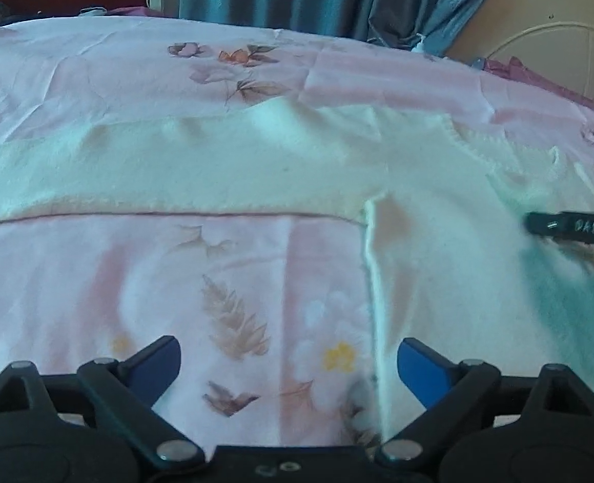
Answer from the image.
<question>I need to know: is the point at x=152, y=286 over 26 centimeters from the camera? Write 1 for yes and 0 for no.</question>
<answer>0</answer>
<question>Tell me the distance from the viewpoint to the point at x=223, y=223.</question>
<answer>23.1 centimeters</answer>
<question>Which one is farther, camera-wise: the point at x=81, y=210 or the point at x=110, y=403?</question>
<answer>The point at x=81, y=210</answer>
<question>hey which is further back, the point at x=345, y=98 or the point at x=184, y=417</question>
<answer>The point at x=345, y=98</answer>
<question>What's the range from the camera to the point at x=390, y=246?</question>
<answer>23.5 centimeters</answer>
